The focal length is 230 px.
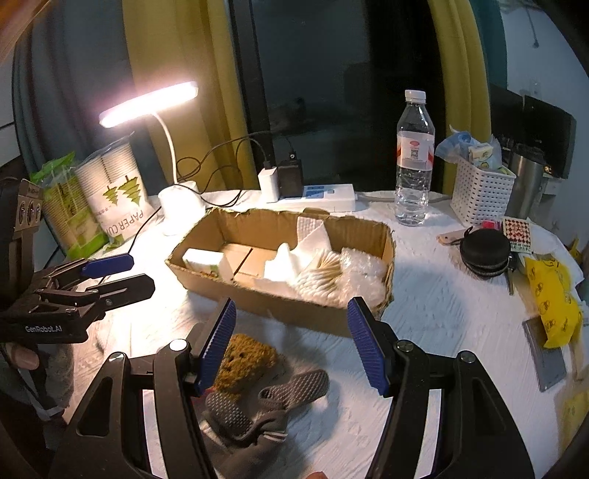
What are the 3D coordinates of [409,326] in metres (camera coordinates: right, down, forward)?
(0.129, 0.094, 0.211)

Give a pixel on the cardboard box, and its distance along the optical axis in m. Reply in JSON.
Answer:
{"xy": [280, 309], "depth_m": 0.216}

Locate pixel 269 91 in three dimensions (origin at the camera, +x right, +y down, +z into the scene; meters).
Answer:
(-0.074, -0.510, 0.651)

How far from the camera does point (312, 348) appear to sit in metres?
0.215

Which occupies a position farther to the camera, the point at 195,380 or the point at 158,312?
the point at 158,312

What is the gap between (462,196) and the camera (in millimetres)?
324

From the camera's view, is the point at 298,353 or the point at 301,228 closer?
the point at 298,353

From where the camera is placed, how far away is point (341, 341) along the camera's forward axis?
21.5cm

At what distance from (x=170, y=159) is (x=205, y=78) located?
0.245 meters

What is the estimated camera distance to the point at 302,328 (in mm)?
235

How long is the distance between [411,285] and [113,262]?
34.6 cm

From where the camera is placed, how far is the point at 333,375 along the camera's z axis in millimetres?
187

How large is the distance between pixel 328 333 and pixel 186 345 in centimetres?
18.0

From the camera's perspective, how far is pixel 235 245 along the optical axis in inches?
14.14

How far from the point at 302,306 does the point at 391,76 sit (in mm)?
898

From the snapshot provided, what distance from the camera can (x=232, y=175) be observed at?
2.143ft

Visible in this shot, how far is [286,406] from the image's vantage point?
151 mm

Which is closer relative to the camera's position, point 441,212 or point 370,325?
point 370,325
